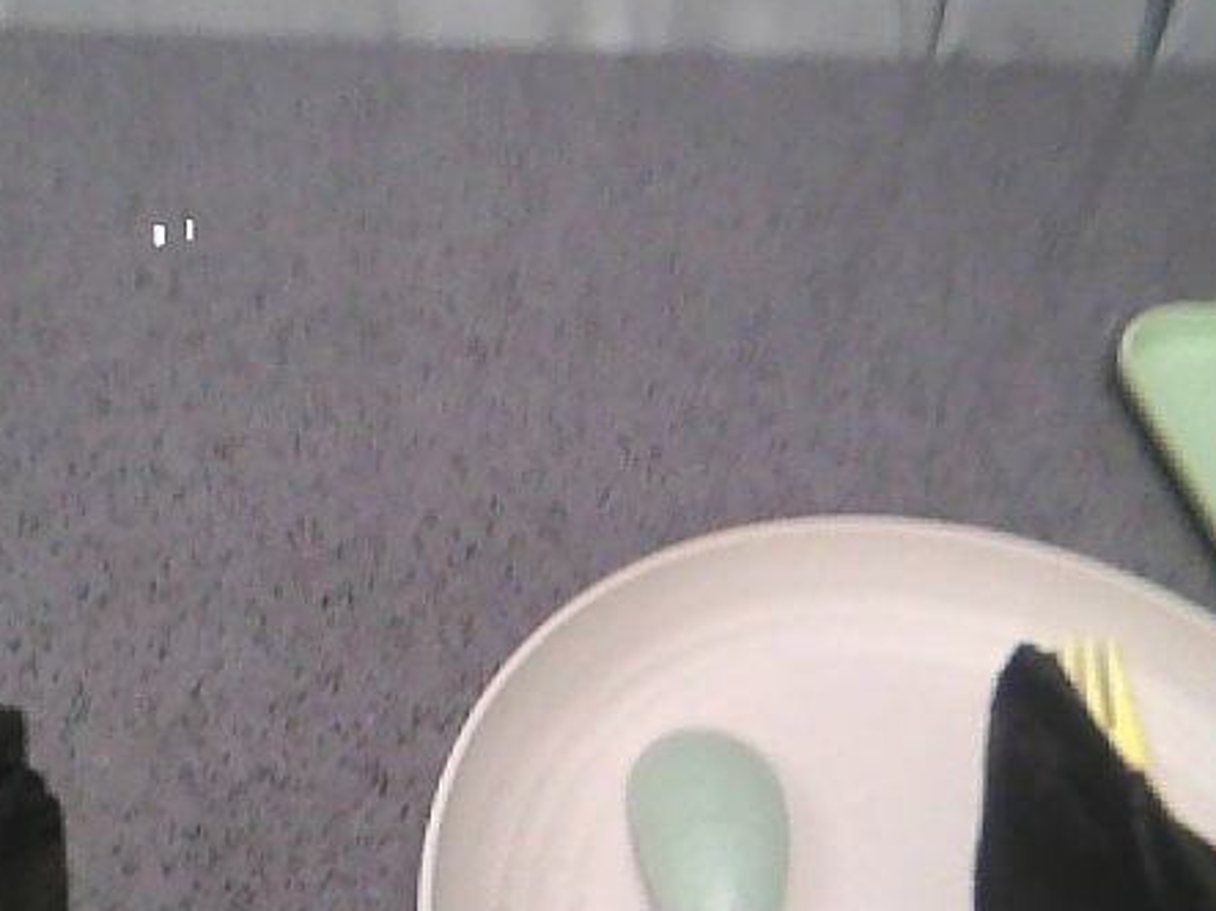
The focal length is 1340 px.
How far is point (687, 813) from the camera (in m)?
0.310
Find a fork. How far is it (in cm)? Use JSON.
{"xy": [1096, 657], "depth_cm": 35.1}
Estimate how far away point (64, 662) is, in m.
0.351
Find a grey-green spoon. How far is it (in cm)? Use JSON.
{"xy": [701, 794], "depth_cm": 31.3}
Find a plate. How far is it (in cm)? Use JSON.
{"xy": [846, 643], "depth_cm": 35.8}
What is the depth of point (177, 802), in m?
0.322
